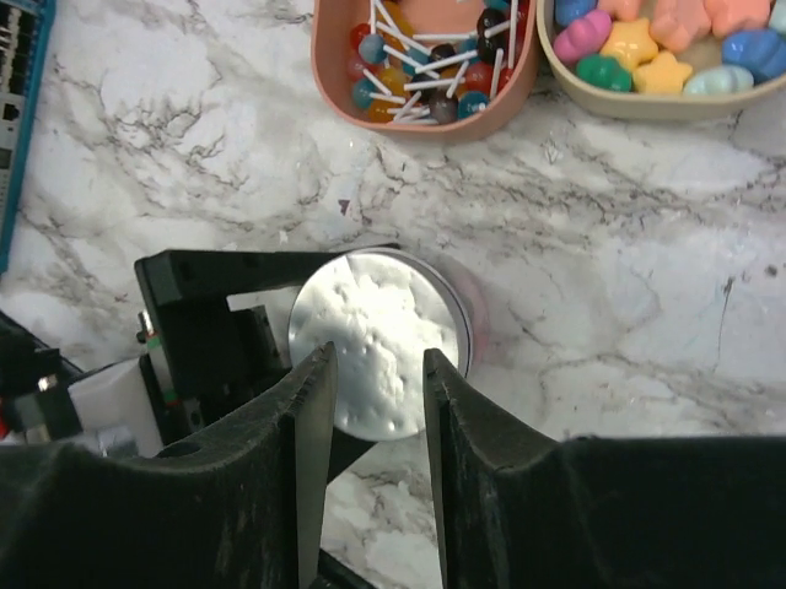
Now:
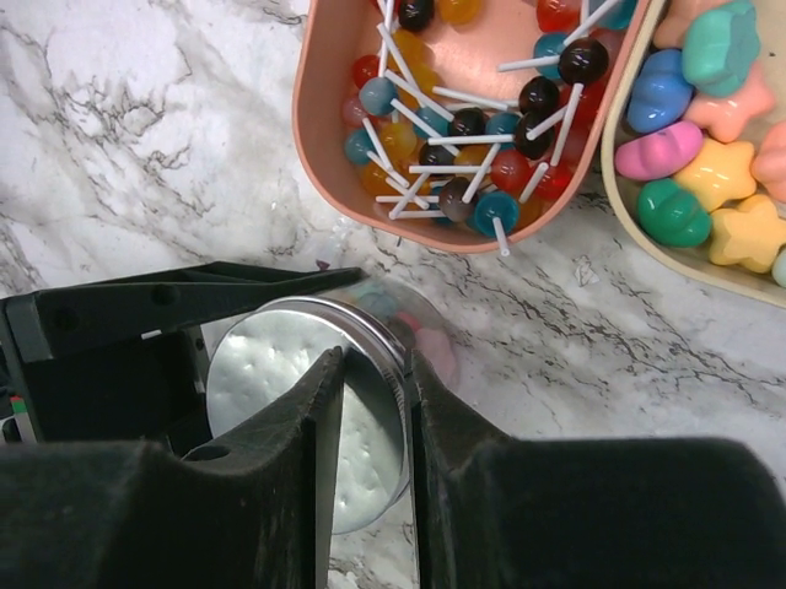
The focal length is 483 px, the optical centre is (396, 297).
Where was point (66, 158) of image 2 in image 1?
[119, 172]
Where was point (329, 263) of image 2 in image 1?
[349, 199]
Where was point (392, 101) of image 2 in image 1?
[384, 47]
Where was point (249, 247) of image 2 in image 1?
[281, 204]
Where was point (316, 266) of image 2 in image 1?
[338, 205]
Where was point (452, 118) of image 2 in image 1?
[430, 52]
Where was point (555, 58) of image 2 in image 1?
out of view
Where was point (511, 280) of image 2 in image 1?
[496, 173]
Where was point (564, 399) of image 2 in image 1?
[556, 260]
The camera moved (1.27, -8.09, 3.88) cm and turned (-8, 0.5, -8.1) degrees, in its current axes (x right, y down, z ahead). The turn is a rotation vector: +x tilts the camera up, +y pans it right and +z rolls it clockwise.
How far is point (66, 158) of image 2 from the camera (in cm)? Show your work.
In image 1: (119, 172)
Lens distortion: small
Without the rotation = (119, 172) rotated by (8, -0.5, 8.1) degrees = (125, 55)
Disparity in y = 55 - 158 = -103 px
Pixels from centre = 55 - 297 = -242 px
Depth = (focal length · move down - pixels from centre · move ahead) / disparity = (483 · (-8.09) - (-242) · 3.88) / (-103) = (-3907.47 - (-938.96)) / (-103) = -2968.51 / (-103) = 28.8 cm
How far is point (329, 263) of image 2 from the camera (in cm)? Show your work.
In image 1: (349, 199)
Lens distortion: small
Without the rotation = (349, 199) rotated by (8, -0.5, 8.1) degrees = (363, 120)
Disparity in y = 120 - 263 = -143 px
Pixels from centre = 120 - 297 = -177 px
Depth = (focal length · move down - pixels from centre · move ahead) / disparity = (483 · (-8.09) - (-177) · 3.88) / (-143) = (-3907.47 - (-686.76)) / (-143) = -3220.71 / (-143) = 22.5 cm
